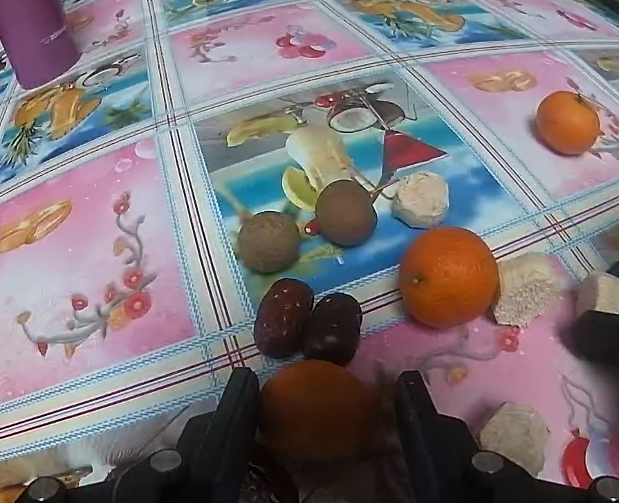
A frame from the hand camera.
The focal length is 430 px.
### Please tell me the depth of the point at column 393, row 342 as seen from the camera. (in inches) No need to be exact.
6 inches

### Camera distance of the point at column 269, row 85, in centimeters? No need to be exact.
24 centimeters

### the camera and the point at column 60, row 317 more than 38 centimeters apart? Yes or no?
no

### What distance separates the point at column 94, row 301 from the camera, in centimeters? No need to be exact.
16 centimeters

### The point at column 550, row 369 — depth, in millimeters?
130 millimeters

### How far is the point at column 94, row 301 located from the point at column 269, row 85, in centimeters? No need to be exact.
16 centimeters

